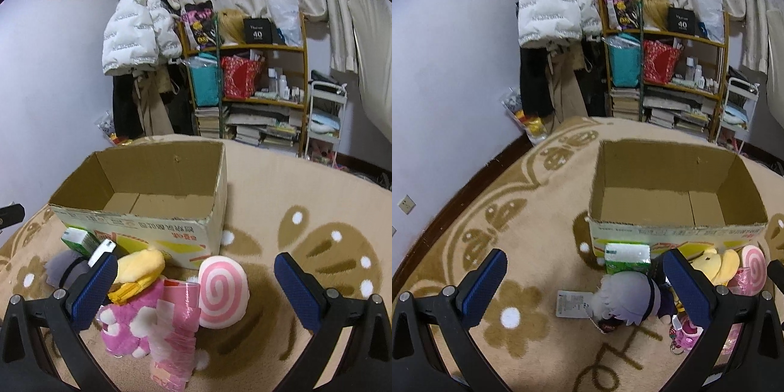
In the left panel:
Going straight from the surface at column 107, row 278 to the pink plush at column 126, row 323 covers 12.0 cm.
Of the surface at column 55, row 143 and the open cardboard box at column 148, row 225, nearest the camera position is the open cardboard box at column 148, row 225.
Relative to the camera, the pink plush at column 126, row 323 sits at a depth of 15.8 cm.
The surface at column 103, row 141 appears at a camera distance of 121.8 cm.
